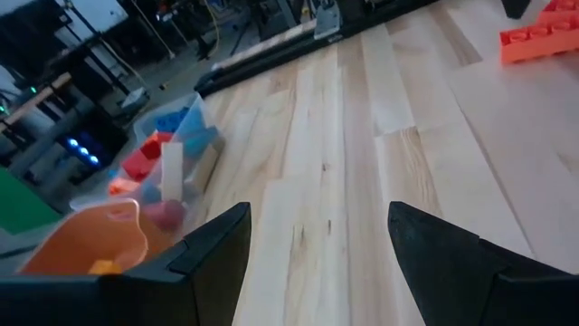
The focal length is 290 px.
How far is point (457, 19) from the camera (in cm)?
41.3
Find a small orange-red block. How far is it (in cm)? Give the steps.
Position in the image: (541, 40)
Edges: (536, 25), (544, 56)
Size in pixels = sqrt((544 - 536)**2 + (56 - 25)**2) = 32 px
Physical size ~ 3.2 cm
Distance from the camera = focal length * physical size / size in pixels = 290 * 3.2 / 32 = 29.0 cm
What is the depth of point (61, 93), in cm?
313.9
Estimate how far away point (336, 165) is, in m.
0.318
